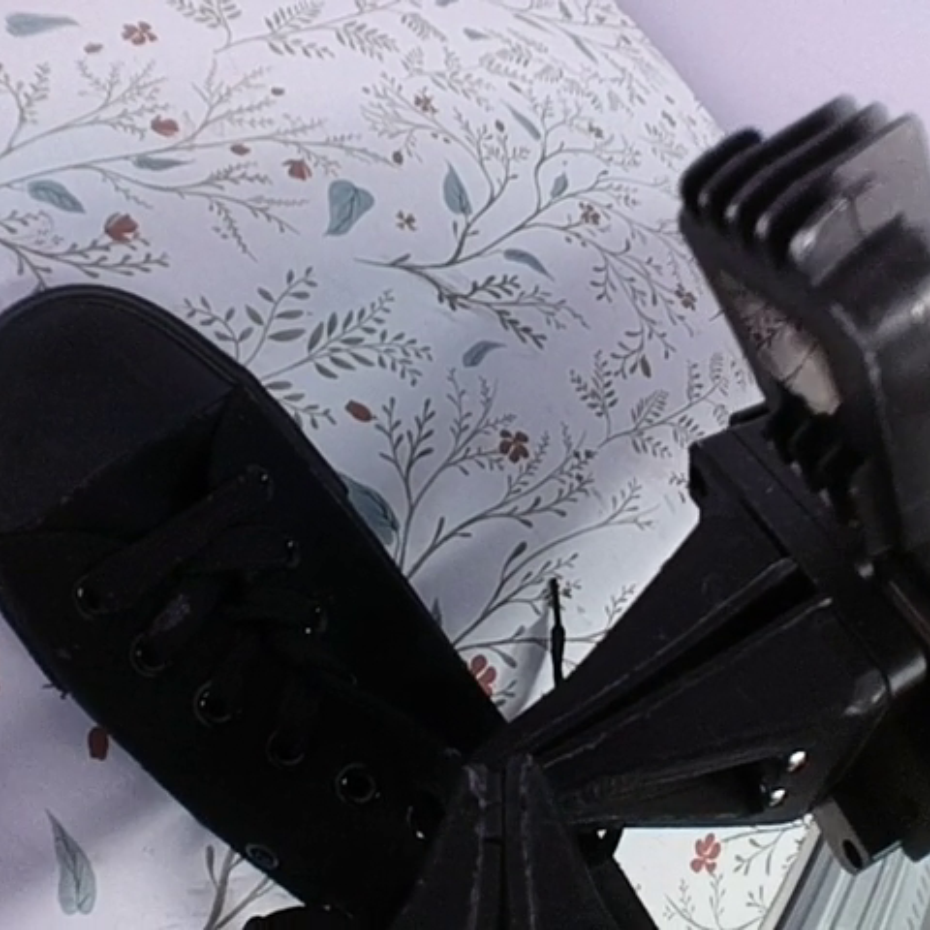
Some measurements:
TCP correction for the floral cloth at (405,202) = 4.1 cm to the left and 7.1 cm up
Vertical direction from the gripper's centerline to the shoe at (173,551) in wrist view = up
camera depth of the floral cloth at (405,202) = 26.1 cm
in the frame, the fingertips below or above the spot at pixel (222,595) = below
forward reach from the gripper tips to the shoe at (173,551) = 3.7 cm
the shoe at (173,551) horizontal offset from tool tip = 6.6 cm to the left
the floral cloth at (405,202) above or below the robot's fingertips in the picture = above
